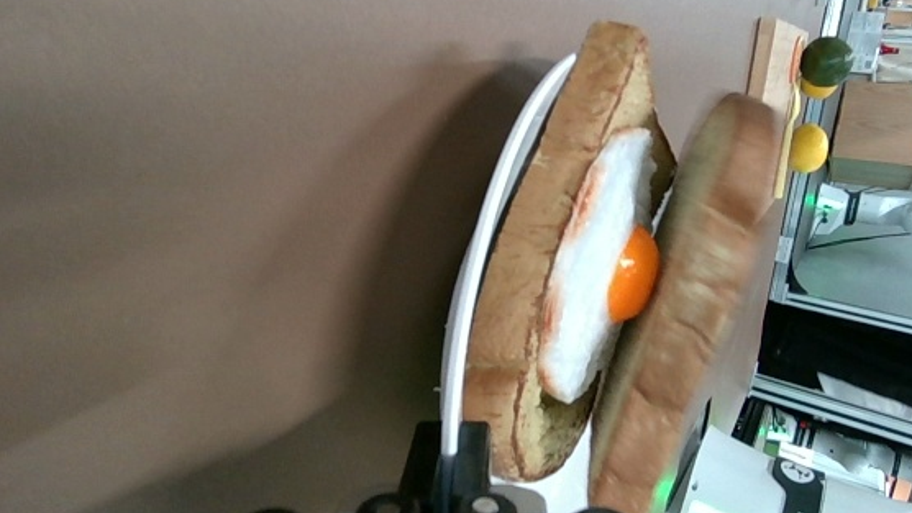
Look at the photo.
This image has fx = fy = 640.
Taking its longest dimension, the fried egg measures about 3.5 inches.
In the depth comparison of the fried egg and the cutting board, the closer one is the fried egg.
